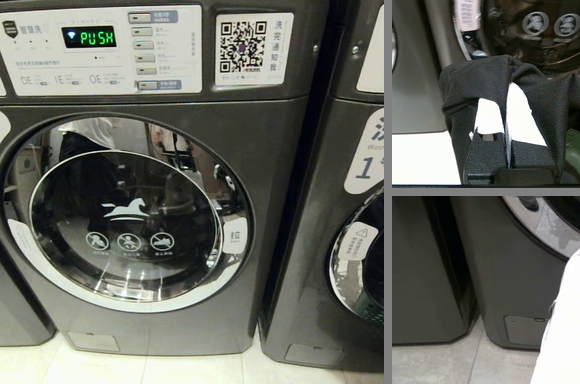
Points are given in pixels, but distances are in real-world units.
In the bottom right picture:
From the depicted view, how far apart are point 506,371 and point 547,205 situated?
46.2 cm

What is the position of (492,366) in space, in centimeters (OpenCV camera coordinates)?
(2.0, 18.5, 85.5)

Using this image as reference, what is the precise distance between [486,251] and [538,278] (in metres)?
0.11

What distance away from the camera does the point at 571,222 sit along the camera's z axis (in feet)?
1.73

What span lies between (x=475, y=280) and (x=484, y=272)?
0.154 ft

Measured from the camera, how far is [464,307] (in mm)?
855

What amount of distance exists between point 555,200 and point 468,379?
0.50 metres

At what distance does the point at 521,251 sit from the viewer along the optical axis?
606mm

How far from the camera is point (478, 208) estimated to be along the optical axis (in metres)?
0.56

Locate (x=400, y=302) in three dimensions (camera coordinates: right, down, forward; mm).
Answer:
(-178, 26, 796)

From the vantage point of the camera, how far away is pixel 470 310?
35.77 inches

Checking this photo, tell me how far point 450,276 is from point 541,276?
208 millimetres

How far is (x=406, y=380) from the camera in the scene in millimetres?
873

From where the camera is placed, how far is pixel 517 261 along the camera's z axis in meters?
0.63

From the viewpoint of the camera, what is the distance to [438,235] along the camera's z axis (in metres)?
0.68

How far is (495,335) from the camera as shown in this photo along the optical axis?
33.04 inches

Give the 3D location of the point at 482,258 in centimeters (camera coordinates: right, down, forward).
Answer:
(-0.4, -5.9, 64.6)

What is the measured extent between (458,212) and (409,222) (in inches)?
3.80
